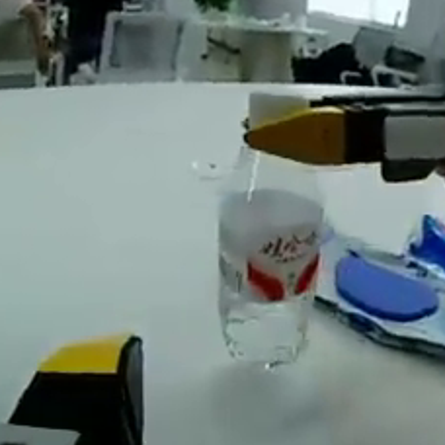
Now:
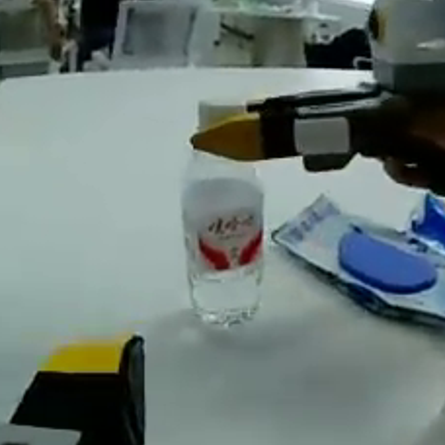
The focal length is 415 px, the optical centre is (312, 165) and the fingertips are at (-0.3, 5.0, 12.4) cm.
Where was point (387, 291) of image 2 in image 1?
[387, 319]
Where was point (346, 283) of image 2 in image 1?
[346, 313]
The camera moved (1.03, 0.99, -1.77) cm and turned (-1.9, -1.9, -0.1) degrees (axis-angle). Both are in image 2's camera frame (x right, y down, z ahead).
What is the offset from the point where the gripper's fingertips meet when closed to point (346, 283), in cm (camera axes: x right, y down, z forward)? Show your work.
Match in image 1: (346, 313)
Lens distortion: too large to triangulate
Depth ≈ 37.0 cm
Right of the camera ≈ 3.1 cm
Down from the camera ≈ 10.9 cm
Offset = (right, down, depth) - fingertips = (3.1, 10.9, 37.0) - (-0.3, 5.0, 12.4) = (3.4, 5.9, 24.6) cm
Would closing now pinch that exact spot? no
